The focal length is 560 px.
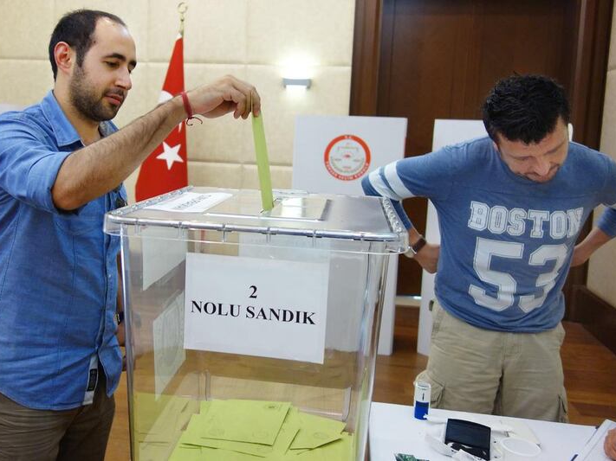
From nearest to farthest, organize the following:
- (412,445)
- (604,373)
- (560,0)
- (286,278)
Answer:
1. (286,278)
2. (412,445)
3. (604,373)
4. (560,0)

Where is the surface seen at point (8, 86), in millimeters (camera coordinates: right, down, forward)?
(-2182, -1053, 3996)

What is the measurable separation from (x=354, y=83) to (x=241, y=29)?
860mm

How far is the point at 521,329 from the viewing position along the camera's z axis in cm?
133

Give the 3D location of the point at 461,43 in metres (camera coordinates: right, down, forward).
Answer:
(1.04, -1.28, 3.83)

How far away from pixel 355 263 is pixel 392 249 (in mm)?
40

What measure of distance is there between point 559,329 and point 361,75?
2687 mm

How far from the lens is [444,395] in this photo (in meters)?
1.42

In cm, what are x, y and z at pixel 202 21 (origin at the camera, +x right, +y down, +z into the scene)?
(-73, -144, 381)

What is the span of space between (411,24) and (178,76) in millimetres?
1642

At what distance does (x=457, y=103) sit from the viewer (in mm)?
3909

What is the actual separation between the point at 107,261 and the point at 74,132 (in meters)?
0.24

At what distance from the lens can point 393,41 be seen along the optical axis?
3.88 m

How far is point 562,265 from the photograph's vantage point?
1352 mm

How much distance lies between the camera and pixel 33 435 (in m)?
0.96

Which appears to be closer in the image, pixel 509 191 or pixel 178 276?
pixel 178 276

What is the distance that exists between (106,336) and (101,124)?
446 mm

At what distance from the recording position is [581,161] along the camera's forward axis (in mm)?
1303

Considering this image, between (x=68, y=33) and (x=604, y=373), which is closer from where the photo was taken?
(x=68, y=33)

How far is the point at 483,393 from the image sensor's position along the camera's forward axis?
1379 millimetres

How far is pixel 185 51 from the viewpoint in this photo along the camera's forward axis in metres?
3.86

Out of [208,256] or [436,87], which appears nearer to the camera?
[208,256]

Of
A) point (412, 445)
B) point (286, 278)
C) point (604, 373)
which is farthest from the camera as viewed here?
point (604, 373)
